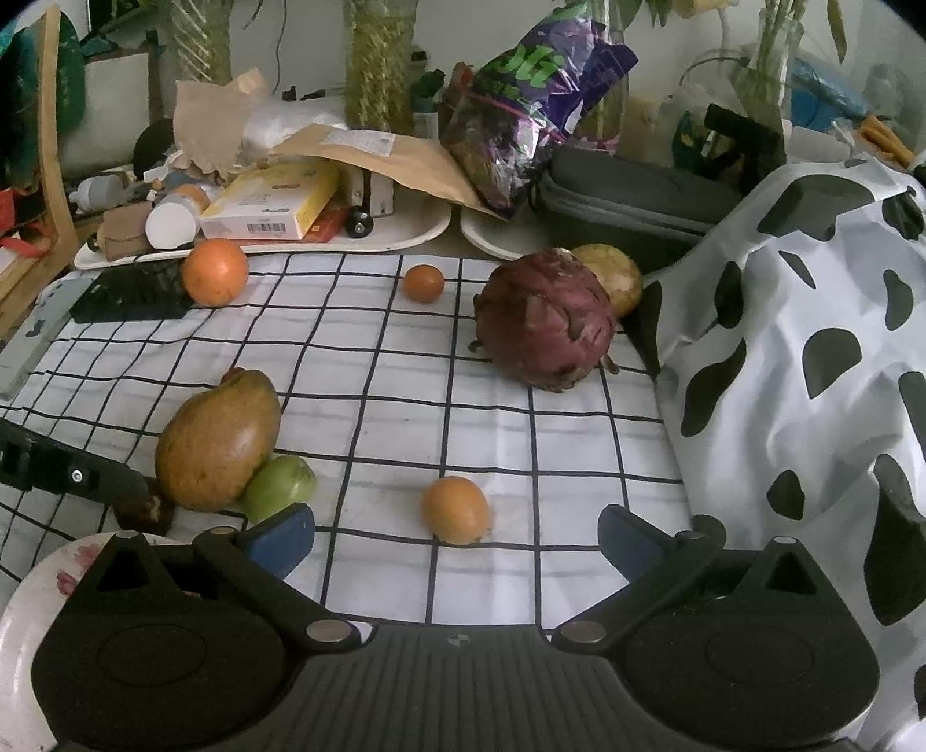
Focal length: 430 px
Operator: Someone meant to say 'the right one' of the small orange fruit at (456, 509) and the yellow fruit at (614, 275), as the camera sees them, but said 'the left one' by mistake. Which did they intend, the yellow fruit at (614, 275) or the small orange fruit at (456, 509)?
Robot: The yellow fruit.
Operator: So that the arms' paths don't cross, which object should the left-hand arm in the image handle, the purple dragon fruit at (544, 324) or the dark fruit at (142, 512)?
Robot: The dark fruit.
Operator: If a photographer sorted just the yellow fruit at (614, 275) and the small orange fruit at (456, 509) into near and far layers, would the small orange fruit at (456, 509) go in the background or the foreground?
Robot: The foreground.
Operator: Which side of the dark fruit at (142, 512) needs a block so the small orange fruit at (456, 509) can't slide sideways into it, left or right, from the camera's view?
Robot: Right.
